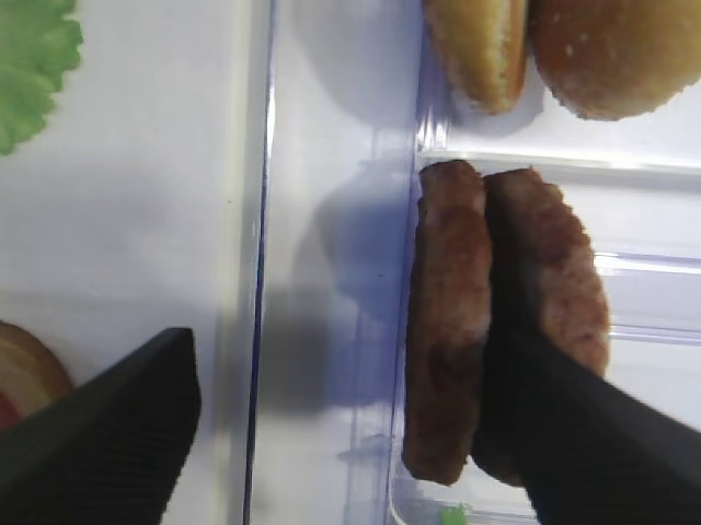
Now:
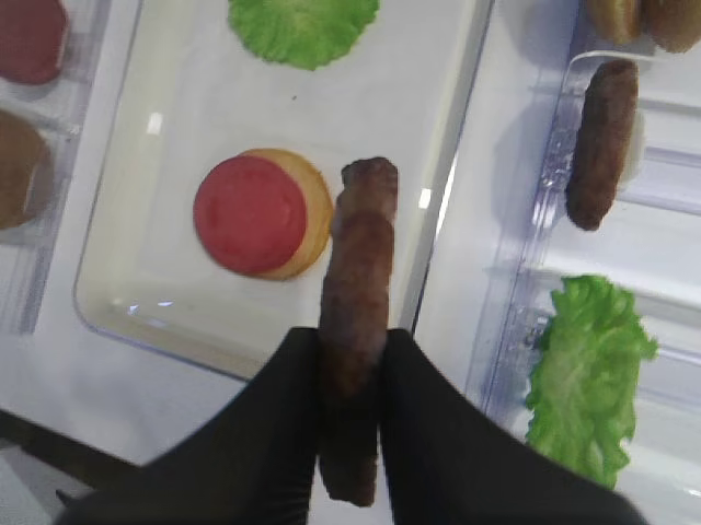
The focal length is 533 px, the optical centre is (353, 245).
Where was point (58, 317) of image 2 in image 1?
out of view
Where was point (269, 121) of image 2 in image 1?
out of view
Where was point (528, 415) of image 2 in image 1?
out of view
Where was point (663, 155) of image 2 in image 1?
hidden
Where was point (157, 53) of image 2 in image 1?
out of view
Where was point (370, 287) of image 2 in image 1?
moved
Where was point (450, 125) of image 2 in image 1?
[247, 237]
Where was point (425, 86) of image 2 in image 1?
[192, 176]
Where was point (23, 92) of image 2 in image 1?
out of view
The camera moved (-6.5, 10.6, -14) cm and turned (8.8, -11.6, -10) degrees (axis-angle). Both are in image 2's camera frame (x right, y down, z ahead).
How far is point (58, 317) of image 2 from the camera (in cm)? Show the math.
In image 1: out of view, so can't triangulate
Estimated depth ≈ 42.8 cm
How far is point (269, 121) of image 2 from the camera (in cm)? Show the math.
In image 1: out of view, so can't triangulate
Estimated depth ≈ 38.8 cm
